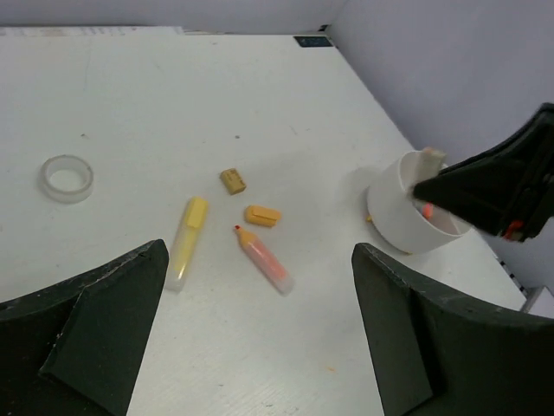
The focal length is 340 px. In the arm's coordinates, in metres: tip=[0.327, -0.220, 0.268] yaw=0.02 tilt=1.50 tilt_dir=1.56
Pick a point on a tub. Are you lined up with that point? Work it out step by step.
Tub: pixel (395, 212)
Going straight down, the gripper lands at: (157, 356)
Error right in the image ≈ 0.282 m
Error up in the image ≈ 0.206 m
Image right, in the arm's axes = (cos(yaw), sin(yaw)) = (cos(0.02), sin(0.02)) = (1.000, 0.020)
Image up, in the arm's axes = (-sin(yaw), cos(yaw)) = (-0.020, 1.000)
Move = error right * image right + error up * image up = 0.282 * (1.000, 0.020) + 0.206 * (-0.020, 1.000) = (0.278, 0.212) m
Target = tip + move = (0.327, -0.220) + (0.278, 0.212) = (0.605, -0.008) m
Distance to move = sqrt(0.278^2 + 0.212^2) = 0.350 m
Lined up (within 0.02 m)? 0.350 >= 0.02, so no
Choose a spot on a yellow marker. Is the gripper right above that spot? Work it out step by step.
Yellow marker: pixel (186, 230)
Going straight down, the gripper lands at: (157, 356)
Error right in the image ≈ 0.005 m
Error up in the image ≈ 0.135 m
Image right, in the arm's axes = (cos(yaw), sin(yaw)) = (cos(0.02), sin(0.02)) = (1.000, 0.020)
Image up, in the arm's axes = (-sin(yaw), cos(yaw)) = (-0.020, 1.000)
Move = error right * image right + error up * image up = 0.005 * (1.000, 0.020) + 0.135 * (-0.020, 1.000) = (0.002, 0.135) m
Target = tip + move = (0.327, -0.220) + (0.002, 0.135) = (0.329, -0.085) m
Distance to move = sqrt(0.002^2 + 0.135^2) = 0.135 m
Lined up (within 0.02 m)? 0.135 >= 0.02, so no
